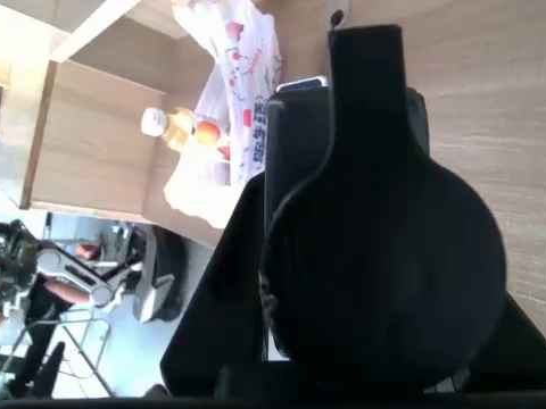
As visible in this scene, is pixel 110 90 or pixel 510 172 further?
pixel 110 90

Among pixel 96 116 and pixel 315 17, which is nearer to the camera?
pixel 315 17

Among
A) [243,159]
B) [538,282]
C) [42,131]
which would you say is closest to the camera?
[538,282]

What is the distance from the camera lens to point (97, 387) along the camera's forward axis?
269.4 cm

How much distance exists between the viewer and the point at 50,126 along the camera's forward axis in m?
0.843

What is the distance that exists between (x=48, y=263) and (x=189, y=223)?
1.441 meters

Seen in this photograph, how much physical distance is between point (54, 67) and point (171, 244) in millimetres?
1401

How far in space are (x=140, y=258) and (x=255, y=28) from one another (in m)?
1.830

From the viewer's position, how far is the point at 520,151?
0.326 metres

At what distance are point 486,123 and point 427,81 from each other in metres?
0.091

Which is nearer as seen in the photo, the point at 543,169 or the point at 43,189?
the point at 543,169

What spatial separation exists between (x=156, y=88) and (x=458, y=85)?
2.505 feet

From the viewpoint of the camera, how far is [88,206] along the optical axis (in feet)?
3.005

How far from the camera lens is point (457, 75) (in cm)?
38.5

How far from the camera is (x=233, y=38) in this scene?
1.894 ft

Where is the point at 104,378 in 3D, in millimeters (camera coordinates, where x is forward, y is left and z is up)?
(2761, 1219, -1269)

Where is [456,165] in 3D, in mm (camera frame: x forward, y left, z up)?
(368, -189, 40)

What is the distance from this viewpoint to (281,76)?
0.618 m

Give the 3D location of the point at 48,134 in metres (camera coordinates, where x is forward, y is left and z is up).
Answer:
(0.845, 0.493, 0.155)

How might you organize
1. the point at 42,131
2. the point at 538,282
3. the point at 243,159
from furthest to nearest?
the point at 42,131
the point at 243,159
the point at 538,282

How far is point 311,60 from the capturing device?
1.861ft

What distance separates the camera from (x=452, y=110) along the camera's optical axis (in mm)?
383

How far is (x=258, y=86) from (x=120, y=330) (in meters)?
2.625
